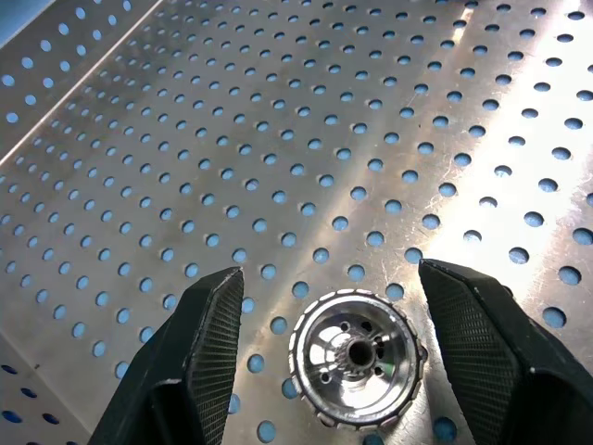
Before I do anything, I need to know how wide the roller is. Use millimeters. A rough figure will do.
39 mm

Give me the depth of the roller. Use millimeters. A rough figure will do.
110 mm

